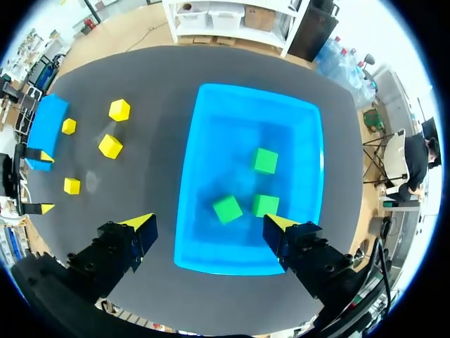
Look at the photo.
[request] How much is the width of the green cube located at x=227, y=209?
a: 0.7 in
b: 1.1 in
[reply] b: 1.1 in
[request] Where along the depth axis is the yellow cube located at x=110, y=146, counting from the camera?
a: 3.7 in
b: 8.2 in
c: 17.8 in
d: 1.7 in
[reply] b: 8.2 in
